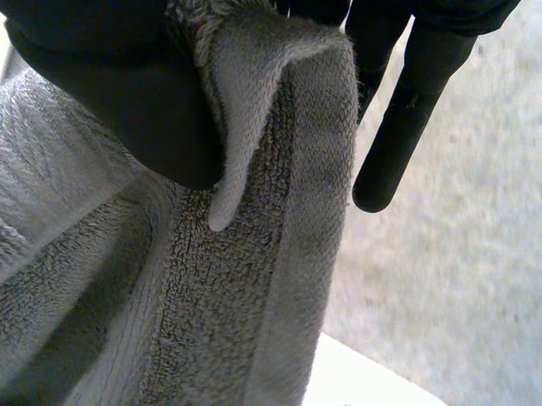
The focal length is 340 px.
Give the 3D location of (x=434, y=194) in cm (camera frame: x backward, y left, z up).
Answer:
(-58.0, -29.1, 1.1)

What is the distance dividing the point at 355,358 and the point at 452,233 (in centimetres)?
29.0

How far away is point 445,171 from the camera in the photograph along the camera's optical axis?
1.877ft

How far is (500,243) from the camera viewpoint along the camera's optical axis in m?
0.56

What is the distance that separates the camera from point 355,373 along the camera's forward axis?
577 mm

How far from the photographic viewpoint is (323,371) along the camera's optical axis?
539 millimetres

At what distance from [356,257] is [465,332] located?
0.23 m

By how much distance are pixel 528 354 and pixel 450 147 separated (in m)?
0.38

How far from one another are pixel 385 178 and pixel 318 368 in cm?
49.9

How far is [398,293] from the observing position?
2.010 feet

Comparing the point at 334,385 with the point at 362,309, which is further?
the point at 362,309

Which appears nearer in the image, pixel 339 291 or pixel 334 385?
pixel 334 385

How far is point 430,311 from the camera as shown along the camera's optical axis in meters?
0.60

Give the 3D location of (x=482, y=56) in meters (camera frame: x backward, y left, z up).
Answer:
(-0.540, -0.351, 0.236)

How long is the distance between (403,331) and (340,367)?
0.14 m

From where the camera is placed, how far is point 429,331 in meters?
0.60

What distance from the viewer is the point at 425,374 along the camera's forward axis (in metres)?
0.61

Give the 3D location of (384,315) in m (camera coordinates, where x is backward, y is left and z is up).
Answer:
(-0.624, -0.219, -0.217)

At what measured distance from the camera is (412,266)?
0.60 metres

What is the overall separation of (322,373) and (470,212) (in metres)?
0.37
